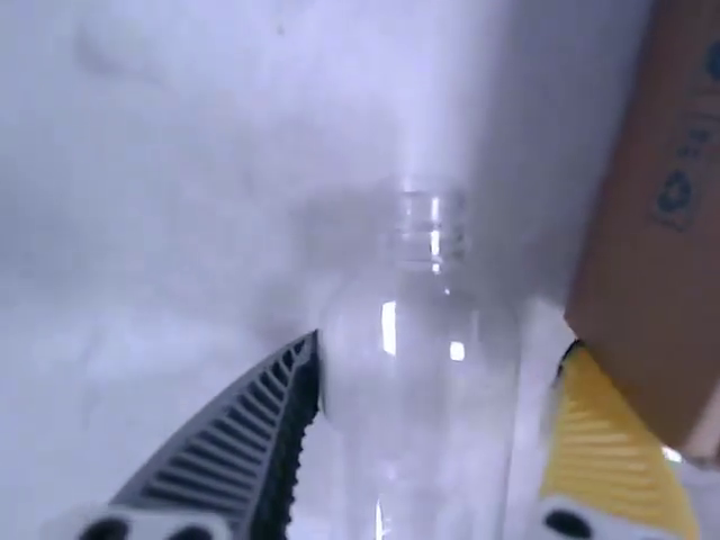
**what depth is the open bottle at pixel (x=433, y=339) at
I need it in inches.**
Around 4.8 inches.

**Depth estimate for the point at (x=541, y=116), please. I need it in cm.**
Estimated at 11.3 centimeters.

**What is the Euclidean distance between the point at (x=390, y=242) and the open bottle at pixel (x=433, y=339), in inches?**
They're about 1.0 inches apart.

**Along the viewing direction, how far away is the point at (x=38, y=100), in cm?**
11.0 centimeters.

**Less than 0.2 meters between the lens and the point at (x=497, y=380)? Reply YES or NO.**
YES

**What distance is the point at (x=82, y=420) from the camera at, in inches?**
Approximately 5.4 inches.

